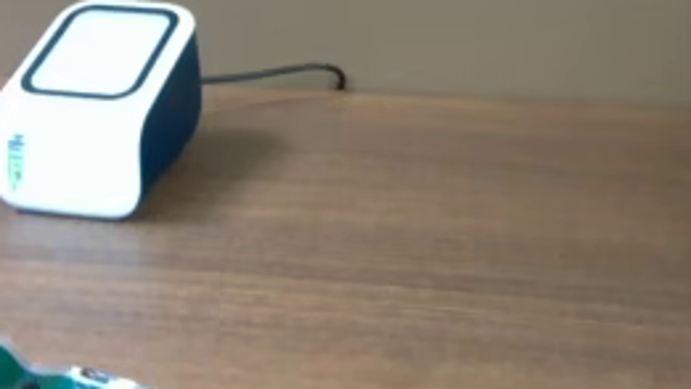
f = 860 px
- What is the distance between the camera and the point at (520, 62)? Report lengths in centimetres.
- 61.0 cm
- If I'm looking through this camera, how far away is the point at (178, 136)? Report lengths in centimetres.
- 53.5 cm
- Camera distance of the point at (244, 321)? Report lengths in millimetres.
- 414 mm
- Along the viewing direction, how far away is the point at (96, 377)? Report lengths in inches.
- 15.2 in
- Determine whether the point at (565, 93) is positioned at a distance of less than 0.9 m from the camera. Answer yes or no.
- yes
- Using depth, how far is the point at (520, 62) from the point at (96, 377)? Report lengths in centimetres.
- 36.3 cm
